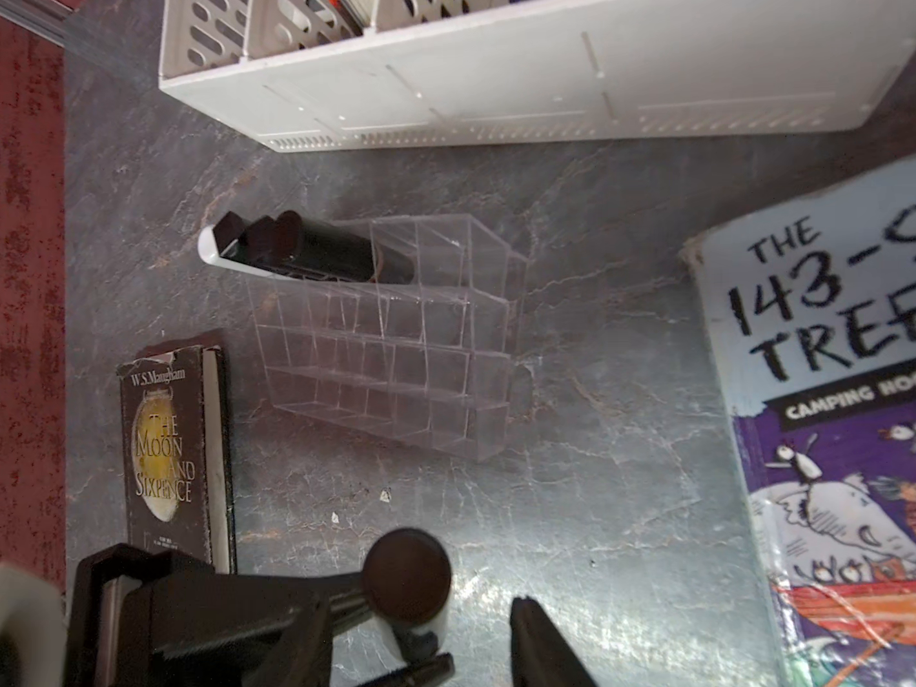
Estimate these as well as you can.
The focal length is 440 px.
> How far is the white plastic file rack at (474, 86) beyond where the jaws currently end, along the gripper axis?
About 15.1 cm, forward only.
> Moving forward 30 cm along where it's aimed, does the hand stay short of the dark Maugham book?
nope
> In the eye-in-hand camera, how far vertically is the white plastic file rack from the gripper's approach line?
Offset is 10.9 cm up.
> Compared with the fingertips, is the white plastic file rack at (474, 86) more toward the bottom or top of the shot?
The white plastic file rack at (474, 86) is nearer the top of the shot than the fingertips.
